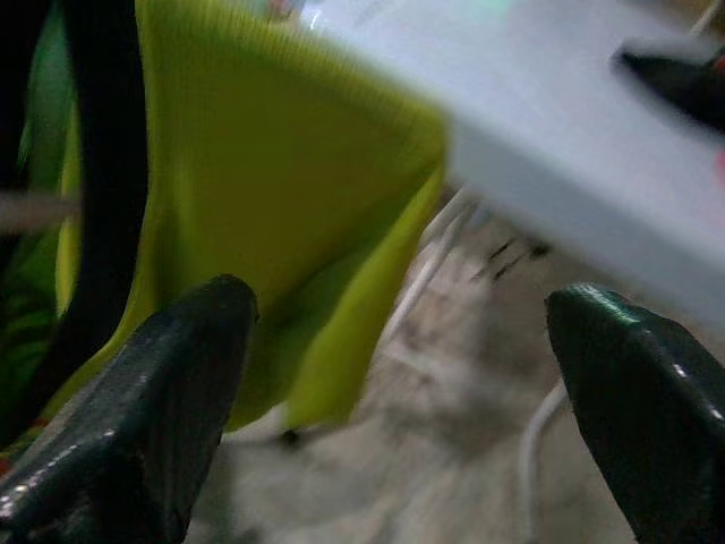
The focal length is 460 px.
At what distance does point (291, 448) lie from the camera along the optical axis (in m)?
0.86

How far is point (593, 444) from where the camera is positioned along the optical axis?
0.278 feet

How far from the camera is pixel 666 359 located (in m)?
0.07

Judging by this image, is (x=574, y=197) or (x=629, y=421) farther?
(x=574, y=197)

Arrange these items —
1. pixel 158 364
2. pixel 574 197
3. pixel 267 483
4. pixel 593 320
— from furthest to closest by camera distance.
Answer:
pixel 267 483 > pixel 574 197 > pixel 593 320 > pixel 158 364

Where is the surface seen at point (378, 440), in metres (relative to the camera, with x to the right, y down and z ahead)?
(0.032, 0.342, 0.910)

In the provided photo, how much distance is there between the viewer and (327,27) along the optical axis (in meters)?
0.26

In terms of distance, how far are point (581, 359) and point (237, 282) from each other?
71mm

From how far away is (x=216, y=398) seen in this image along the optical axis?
80mm

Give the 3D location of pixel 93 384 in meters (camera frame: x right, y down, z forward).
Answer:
(-0.037, 0.016, 0.063)

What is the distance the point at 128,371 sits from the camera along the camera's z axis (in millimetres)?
63

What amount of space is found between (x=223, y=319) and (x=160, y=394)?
0.02 meters

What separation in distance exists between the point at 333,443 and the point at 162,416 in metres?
0.88

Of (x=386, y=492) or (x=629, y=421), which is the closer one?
(x=629, y=421)

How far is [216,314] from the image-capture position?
3.15 inches

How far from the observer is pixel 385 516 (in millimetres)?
841

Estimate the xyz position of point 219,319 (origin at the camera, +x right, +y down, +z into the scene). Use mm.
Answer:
(-25, 9, 80)

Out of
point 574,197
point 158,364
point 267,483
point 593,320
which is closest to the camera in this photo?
point 158,364

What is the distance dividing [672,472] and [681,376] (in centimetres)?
1.4

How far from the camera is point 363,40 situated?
275 millimetres

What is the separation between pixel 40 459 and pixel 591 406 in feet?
0.28

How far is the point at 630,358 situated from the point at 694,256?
8.81 inches

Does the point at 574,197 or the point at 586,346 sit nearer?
the point at 586,346
